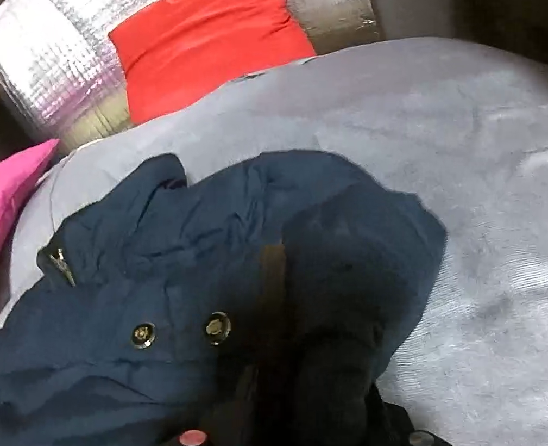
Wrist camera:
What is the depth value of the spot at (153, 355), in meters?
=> ~0.138 m
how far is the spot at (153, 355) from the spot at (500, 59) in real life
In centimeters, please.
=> ~44.3 cm
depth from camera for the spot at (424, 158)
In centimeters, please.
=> ~22.1 cm
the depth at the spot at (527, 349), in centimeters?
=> ~11.1 cm
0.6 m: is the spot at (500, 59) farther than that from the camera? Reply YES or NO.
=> NO
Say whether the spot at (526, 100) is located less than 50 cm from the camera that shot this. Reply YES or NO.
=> YES
